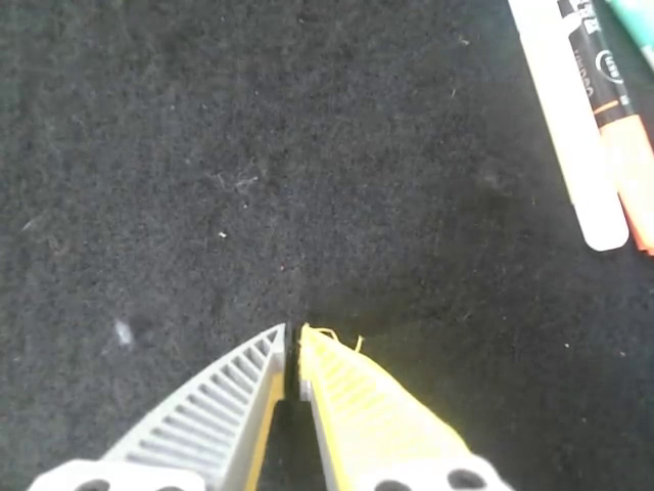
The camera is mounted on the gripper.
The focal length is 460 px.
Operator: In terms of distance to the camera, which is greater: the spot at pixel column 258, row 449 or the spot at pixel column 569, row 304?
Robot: the spot at pixel column 569, row 304
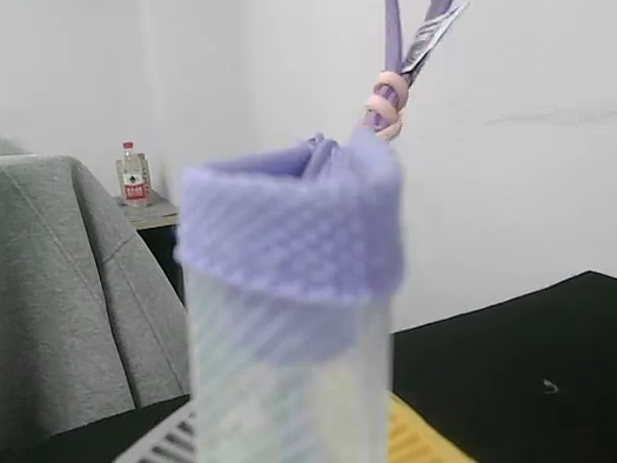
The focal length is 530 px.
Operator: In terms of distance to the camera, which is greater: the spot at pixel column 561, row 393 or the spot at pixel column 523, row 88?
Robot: the spot at pixel column 523, row 88
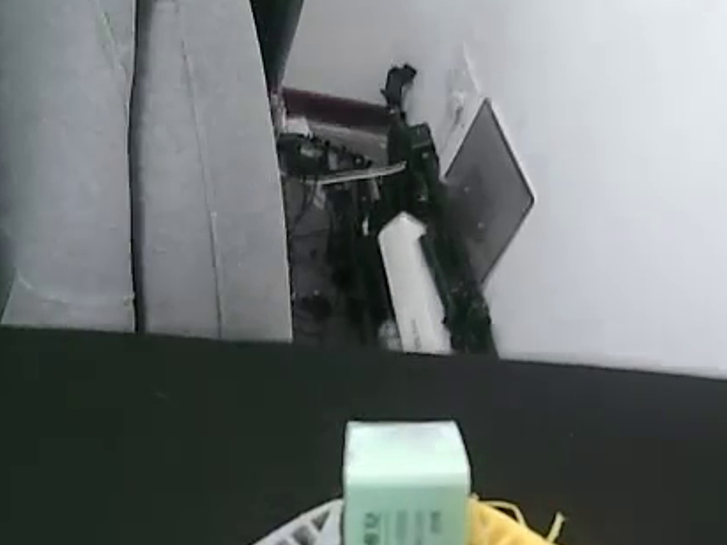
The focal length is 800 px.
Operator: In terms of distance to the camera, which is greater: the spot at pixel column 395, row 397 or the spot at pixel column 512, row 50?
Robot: the spot at pixel column 512, row 50
